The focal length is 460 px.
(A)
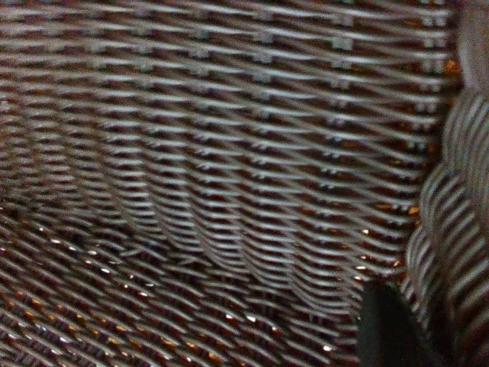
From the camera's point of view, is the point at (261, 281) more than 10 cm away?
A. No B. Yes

B.

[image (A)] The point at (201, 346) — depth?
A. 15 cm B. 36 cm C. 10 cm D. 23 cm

D.

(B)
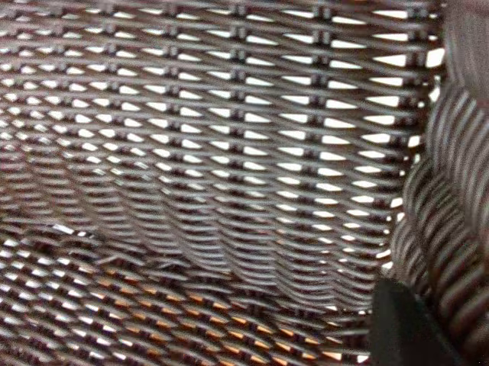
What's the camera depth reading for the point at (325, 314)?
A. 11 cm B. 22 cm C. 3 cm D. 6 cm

B.

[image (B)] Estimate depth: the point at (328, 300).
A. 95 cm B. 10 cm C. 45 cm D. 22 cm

D.

